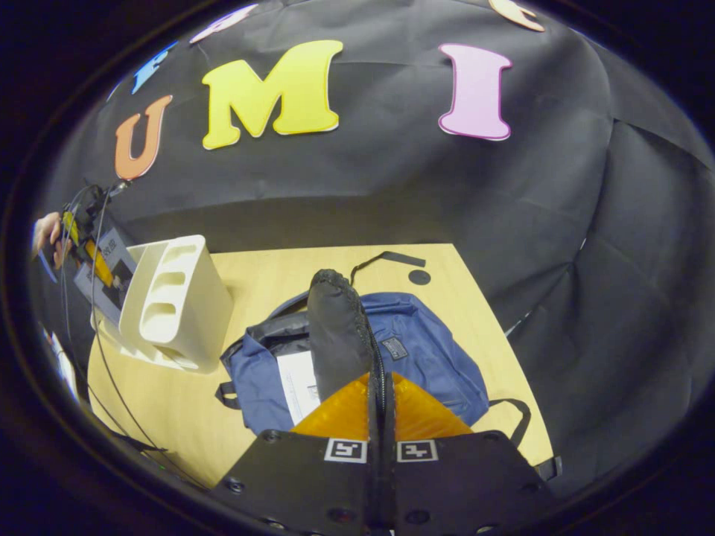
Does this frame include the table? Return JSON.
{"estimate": true}
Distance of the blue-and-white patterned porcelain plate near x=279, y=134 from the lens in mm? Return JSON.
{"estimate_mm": null}
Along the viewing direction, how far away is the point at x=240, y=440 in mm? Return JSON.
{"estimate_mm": 288}
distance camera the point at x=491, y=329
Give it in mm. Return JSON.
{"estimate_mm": 472}
